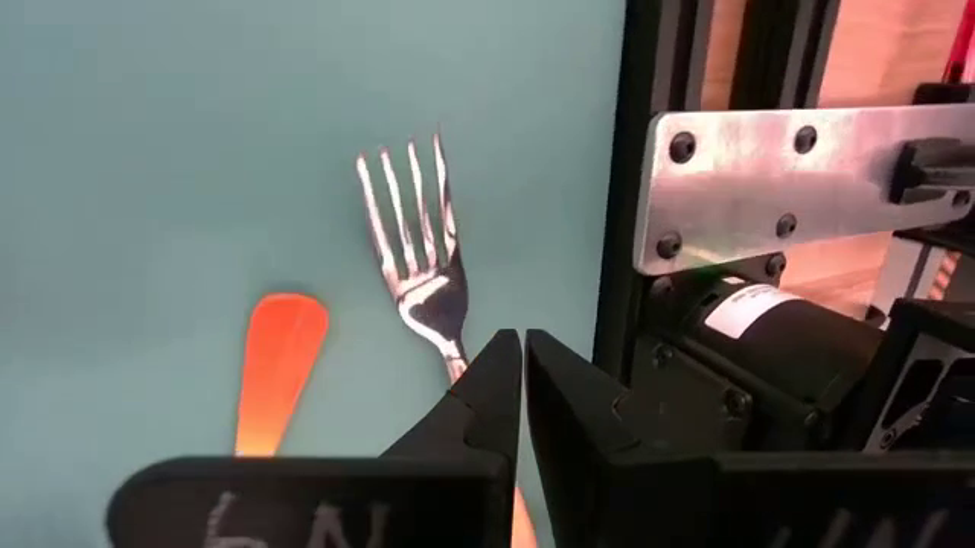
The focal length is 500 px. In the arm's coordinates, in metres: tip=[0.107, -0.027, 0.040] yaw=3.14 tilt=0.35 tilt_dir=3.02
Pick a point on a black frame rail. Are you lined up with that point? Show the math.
Black frame rail: at (661, 92)
Where the gripper would land: (461, 268)
Offset right in the picture: about 0.061 m
Offset up in the picture: about 0.051 m
Picture right, in the arm's axes = (cos(yaw), sin(yaw)) = (cos(3.14), sin(3.14)) = (-1.000, 0.002)
Picture up, in the arm's axes = (-sin(yaw), cos(yaw)) = (-0.002, -1.000)
Move = offset right * picture right + offset up * picture up = 0.061 * (-1.000, 0.002) + 0.051 * (-0.002, -1.000) = (-0.061, -0.051) m
Target = tip + move = (0.107, -0.027) + (-0.061, -0.051) = (0.046, -0.078) m
Distance to move = sqrt((-0.061)^2 + (-0.051)^2) = 0.080 m
Lined up (within 0.02 m)? 0.080 >= 0.02, so no
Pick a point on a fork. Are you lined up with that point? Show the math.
Fork: at (437, 300)
Where the gripper would land: (461, 268)
Offset right in the picture: about -0.008 m
Offset up in the picture: about -0.010 m
Picture right, in the arm's axes = (cos(yaw), sin(yaw)) = (cos(3.14), sin(3.14)) = (-1.000, 0.002)
Picture up, in the arm's axes = (-sin(yaw), cos(yaw)) = (-0.002, -1.000)
Move = offset right * picture right + offset up * picture up = -0.008 * (-1.000, 0.002) + (-0.010) * (-0.002, -1.000) = (0.008, 0.010) m
Target = tip + move = (0.107, -0.027) + (0.008, 0.010) = (0.115, -0.017) m
Distance to move = sqrt(0.008^2 + 0.010^2) = 0.013 m
Lined up (within 0.02 m)? 0.013 < 0.02, so yes
